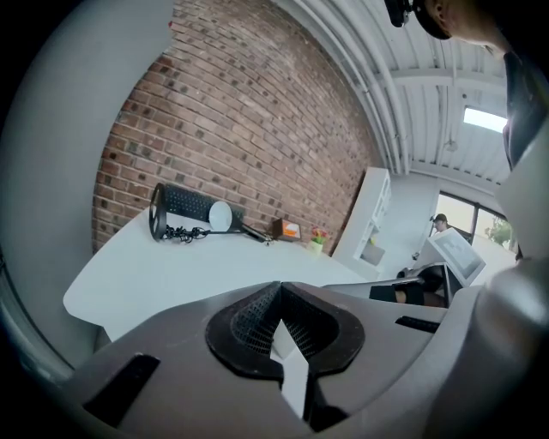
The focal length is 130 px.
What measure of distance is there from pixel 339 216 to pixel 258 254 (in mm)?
1208

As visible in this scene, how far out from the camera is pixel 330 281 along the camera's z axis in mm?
555

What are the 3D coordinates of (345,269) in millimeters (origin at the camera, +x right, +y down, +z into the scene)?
(488, 361, 843)

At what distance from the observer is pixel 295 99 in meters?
0.69

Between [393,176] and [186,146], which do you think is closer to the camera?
[186,146]

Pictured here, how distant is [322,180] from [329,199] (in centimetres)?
23.2

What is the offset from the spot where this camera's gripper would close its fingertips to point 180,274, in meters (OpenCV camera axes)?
(-0.226, 0.071, 0.130)

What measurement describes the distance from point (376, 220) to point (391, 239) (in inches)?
39.61

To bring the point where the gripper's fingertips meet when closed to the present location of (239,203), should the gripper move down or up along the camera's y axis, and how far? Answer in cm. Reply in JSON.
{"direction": "up", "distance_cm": 14.8}

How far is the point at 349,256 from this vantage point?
4.483ft

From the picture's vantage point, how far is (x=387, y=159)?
5.850 ft

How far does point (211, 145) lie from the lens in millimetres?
552

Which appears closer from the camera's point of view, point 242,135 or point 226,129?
point 226,129

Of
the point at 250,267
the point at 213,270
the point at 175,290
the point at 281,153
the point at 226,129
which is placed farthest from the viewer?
the point at 281,153

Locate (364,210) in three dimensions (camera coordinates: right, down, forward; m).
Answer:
(1.019, -0.109, 1.351)

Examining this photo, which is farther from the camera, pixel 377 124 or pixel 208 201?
pixel 377 124

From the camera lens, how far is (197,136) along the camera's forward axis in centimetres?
50.1

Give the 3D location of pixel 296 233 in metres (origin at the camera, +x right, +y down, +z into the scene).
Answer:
(0.135, 0.100, 0.924)

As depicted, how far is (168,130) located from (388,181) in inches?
84.06

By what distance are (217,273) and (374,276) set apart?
1494 mm

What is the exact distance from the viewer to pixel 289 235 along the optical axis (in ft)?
2.83

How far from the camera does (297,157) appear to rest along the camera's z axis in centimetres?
85.5

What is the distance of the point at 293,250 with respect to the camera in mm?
791

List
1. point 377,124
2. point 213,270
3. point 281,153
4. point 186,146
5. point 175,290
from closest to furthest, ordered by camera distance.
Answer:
point 175,290
point 213,270
point 186,146
point 281,153
point 377,124

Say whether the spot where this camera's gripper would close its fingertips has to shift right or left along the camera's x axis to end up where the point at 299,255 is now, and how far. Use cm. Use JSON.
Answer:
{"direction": "right", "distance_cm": 12.3}

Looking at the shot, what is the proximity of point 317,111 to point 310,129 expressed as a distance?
0.18 metres

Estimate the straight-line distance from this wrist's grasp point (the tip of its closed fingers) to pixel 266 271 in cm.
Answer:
35.0
